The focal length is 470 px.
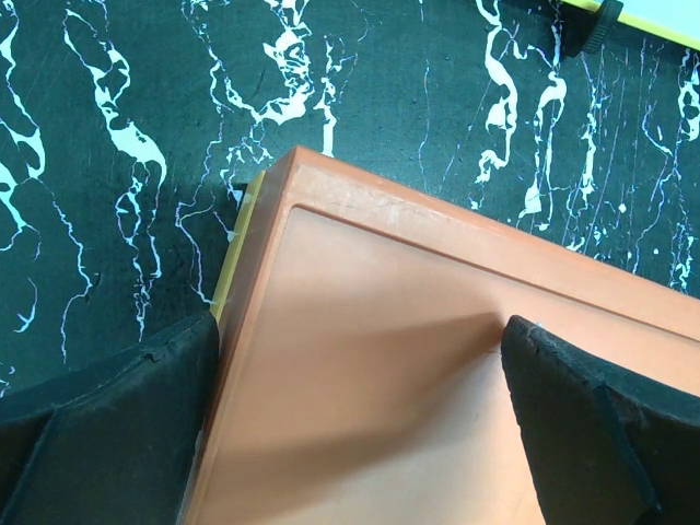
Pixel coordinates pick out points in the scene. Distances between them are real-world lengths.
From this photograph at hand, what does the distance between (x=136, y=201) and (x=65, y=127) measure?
0.155 ft

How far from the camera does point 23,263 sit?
0.236 m

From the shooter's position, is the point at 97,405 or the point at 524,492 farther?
the point at 524,492

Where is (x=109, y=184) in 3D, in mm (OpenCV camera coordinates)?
(-122, -40, 243)

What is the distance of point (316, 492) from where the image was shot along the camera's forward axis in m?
0.140

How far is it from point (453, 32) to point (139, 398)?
0.277 metres

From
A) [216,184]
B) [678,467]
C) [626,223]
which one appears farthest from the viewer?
[626,223]

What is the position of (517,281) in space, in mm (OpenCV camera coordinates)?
(54, 6, 149)

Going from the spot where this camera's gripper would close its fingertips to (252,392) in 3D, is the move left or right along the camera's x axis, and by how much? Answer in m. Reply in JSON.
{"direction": "left", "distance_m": 0.030}

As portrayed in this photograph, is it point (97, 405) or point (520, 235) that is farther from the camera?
point (520, 235)

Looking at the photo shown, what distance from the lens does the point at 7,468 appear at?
6.1cm

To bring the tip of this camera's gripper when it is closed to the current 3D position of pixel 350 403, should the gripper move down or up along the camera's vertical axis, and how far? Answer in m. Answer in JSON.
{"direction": "down", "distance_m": 0.022}

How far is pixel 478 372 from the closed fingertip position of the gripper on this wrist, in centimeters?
4.2

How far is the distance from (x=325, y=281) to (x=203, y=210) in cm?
14.8

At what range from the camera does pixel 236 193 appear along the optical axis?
26.1cm

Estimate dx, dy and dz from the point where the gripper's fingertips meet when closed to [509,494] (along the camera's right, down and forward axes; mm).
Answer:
(52, 62, 11)

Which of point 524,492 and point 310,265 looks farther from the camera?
point 524,492

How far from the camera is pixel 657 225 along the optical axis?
0.351 metres

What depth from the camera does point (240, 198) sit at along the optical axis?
262 millimetres

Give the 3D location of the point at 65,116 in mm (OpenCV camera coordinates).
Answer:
(-139, -71, 235)

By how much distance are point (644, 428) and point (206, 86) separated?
0.811 ft

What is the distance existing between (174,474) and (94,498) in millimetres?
36

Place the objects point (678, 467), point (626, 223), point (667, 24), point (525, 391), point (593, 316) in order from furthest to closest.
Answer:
point (626, 223) > point (667, 24) > point (593, 316) > point (525, 391) > point (678, 467)

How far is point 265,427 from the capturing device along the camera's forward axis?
133 mm

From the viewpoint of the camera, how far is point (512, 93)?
304mm

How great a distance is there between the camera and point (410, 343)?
14.2cm

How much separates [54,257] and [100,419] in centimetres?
19.0
